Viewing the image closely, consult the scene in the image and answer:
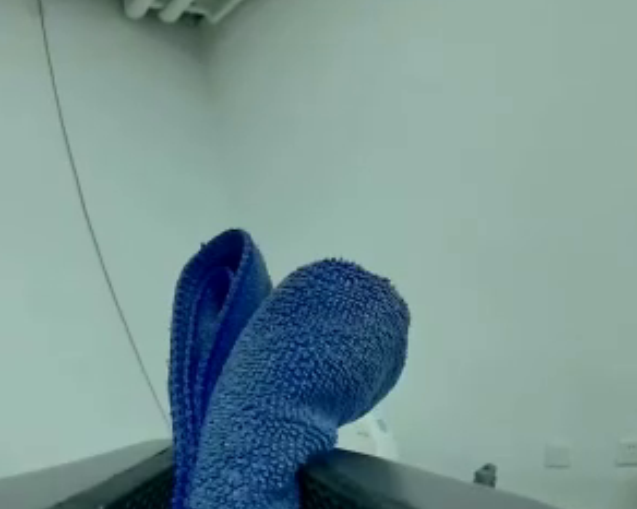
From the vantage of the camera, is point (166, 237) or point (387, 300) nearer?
point (387, 300)

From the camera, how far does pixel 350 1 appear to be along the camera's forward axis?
1288 mm

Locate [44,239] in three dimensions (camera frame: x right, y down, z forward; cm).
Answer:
(-92.5, -7.2, 88.2)

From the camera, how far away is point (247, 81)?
1.61 metres

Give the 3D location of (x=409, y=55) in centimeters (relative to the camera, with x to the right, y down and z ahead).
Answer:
(37.0, -75.3, 119.9)

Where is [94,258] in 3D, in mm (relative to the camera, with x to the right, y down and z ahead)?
(-813, 4, 1027)

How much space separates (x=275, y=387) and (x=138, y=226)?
1.35 meters

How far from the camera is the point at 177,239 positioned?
1.36m

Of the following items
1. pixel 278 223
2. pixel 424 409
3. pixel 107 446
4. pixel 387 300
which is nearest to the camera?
pixel 387 300

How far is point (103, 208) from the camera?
43.17 inches

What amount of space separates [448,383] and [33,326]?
1497 millimetres

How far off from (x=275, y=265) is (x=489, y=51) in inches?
48.88

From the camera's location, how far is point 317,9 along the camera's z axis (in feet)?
4.50

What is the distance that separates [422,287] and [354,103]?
0.77 meters

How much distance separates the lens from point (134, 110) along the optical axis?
130.7 cm

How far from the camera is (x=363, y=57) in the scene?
129.5 cm

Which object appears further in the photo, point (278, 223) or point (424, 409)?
point (278, 223)

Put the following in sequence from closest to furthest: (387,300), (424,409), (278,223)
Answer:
1. (387,300)
2. (424,409)
3. (278,223)

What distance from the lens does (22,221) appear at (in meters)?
0.83

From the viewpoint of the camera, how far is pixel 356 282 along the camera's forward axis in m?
0.11

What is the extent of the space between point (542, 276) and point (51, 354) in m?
1.64

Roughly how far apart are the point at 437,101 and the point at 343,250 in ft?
2.21
